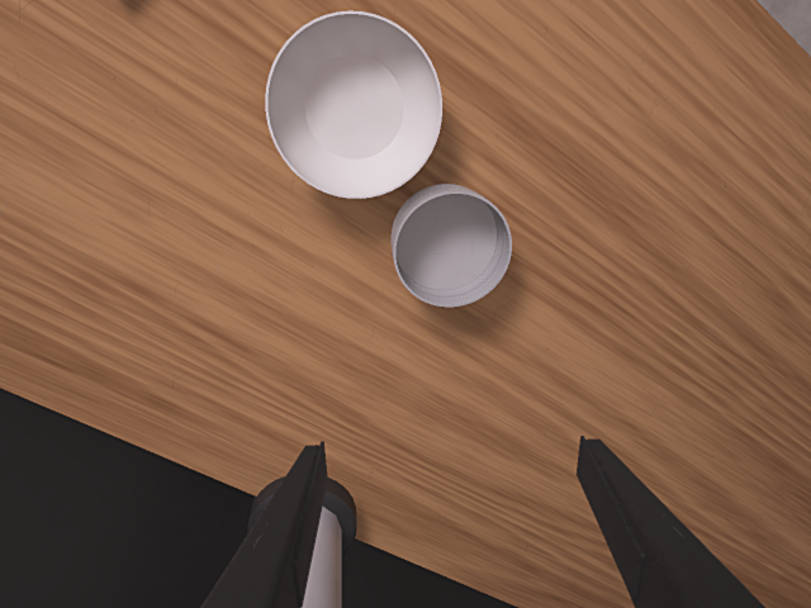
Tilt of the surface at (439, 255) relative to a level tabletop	0°
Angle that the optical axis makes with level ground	67°
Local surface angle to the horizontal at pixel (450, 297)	88°
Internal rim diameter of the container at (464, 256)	7.5 centimetres
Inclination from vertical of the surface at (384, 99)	90°
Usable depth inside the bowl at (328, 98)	2.7 centimetres
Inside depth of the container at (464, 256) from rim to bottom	2.8 centimetres
